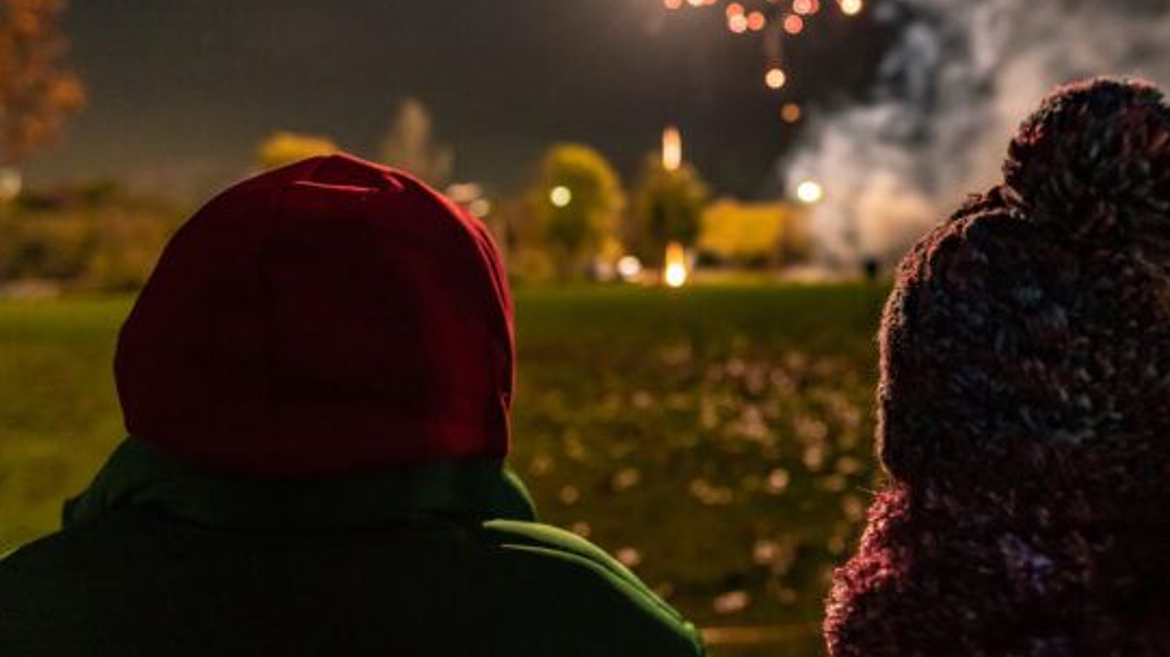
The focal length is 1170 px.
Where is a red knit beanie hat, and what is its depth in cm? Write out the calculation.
Pixel: (323, 327)
Edge pixels: (120, 349), (509, 310)
Size in the image = sqrt((509 - 120)^2 + (349 - 310)^2) = 391 px
Real size ≈ 22.6 cm
Depth = focal length * real size / size in the image = 1170 * 22.6 / 391 = 67.6 cm
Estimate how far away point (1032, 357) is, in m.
0.57
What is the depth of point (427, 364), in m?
0.68
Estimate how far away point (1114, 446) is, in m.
0.57
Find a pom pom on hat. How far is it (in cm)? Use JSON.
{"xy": [1110, 165], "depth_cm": 57.5}
